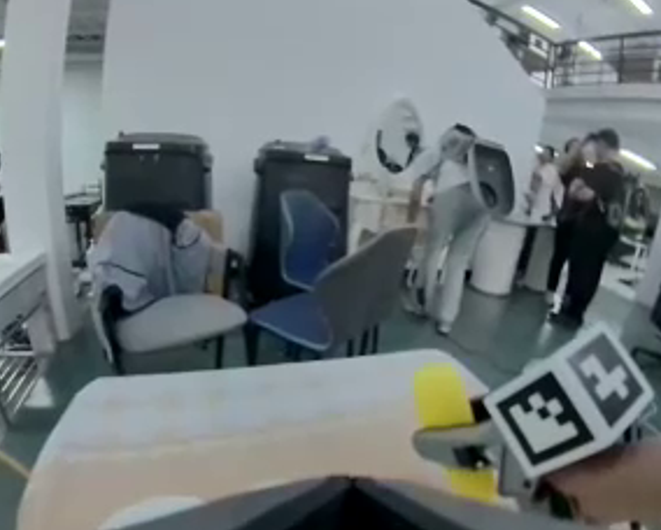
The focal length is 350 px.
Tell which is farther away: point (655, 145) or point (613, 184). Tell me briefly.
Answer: Point (655, 145), I'd say.
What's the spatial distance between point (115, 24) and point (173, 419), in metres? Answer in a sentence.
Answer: It's about 2.79 metres.
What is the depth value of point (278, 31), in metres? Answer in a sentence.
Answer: Point (278, 31) sits about 2.39 metres away.
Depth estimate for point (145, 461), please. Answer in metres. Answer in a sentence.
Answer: The camera is 0.33 metres from point (145, 461).
